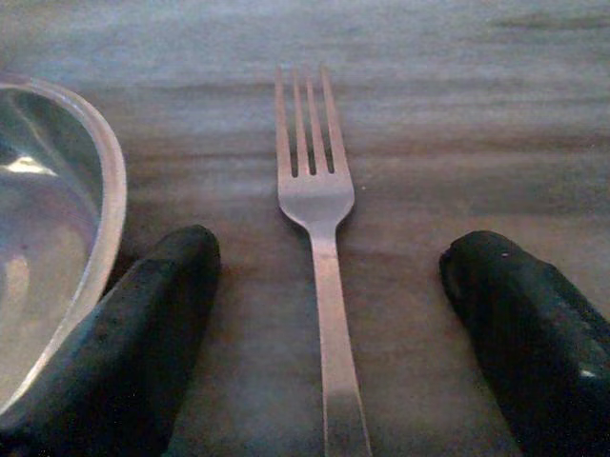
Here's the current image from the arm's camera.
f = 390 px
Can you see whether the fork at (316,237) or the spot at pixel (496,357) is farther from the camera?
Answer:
My answer is the fork at (316,237).
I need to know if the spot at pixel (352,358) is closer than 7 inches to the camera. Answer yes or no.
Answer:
Yes.
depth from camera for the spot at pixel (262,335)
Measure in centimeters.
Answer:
9.0 centimeters, roughly.
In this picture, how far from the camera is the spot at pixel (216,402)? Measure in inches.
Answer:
Looks like 3.2 inches.
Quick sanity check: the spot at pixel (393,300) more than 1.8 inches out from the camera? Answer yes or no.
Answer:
Yes.
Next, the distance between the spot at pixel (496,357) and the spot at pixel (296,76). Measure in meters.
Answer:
I get 0.115 meters.
